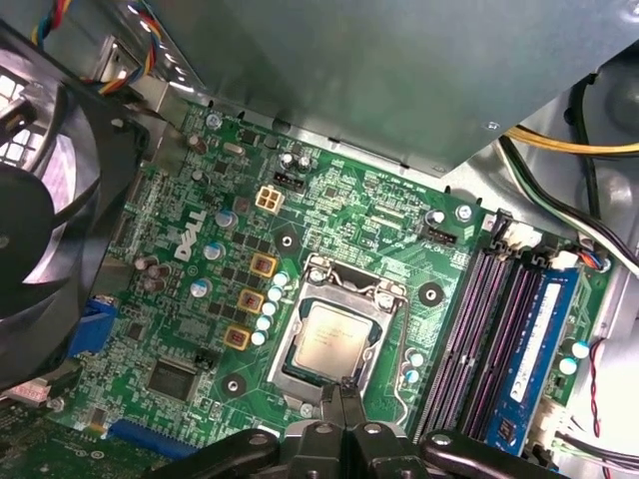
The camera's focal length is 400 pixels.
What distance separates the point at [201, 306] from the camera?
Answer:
19.5cm
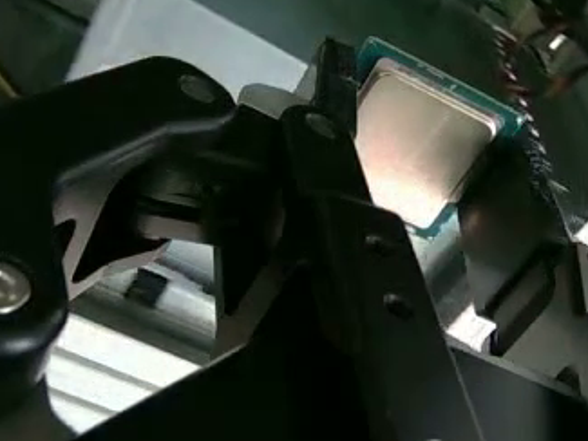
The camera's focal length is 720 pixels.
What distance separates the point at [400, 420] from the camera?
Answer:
6.6cm
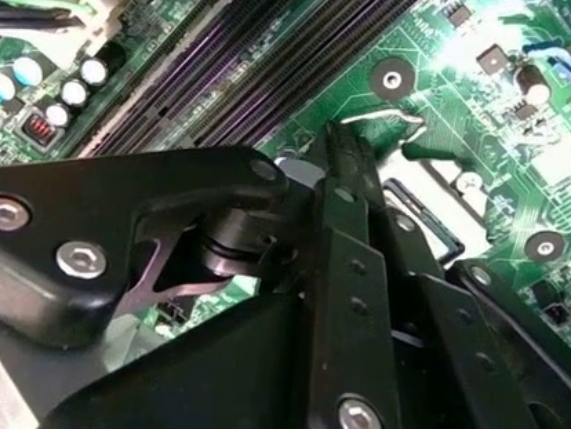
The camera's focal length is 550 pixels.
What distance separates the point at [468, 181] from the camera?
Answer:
15.7cm
